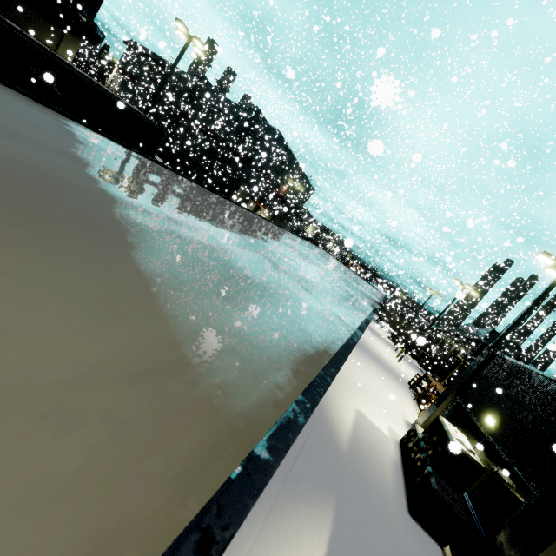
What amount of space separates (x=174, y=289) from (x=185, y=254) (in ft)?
1.22

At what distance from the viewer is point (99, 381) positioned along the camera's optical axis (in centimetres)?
49

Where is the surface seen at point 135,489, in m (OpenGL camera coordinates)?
(-0.20, -0.29, -0.39)

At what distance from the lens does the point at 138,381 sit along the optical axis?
0.54 metres

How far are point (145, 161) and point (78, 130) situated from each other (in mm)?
678

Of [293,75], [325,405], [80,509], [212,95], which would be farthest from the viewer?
[212,95]

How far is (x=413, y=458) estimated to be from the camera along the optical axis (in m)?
8.80

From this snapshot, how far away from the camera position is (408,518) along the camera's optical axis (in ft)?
22.4

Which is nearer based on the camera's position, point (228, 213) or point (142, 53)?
point (228, 213)

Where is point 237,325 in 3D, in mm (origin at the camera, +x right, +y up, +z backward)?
(-143, -168, -987)

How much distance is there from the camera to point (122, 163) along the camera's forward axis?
78.2 inches

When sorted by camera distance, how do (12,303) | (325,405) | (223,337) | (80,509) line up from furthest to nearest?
(325,405)
(223,337)
(12,303)
(80,509)

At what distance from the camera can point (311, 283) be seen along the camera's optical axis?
103 inches

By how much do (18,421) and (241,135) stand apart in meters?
51.1

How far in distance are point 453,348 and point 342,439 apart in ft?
166

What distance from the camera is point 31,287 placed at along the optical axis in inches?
22.3

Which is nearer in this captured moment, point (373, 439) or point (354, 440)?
point (354, 440)

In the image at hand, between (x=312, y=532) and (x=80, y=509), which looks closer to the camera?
(x=80, y=509)

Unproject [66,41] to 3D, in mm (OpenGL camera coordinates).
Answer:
(-14363, 16073, -18875)

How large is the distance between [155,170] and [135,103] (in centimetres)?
6674

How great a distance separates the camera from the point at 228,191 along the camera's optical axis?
36562 millimetres

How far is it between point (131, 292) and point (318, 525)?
20.0ft

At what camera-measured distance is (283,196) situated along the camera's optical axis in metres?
52.0
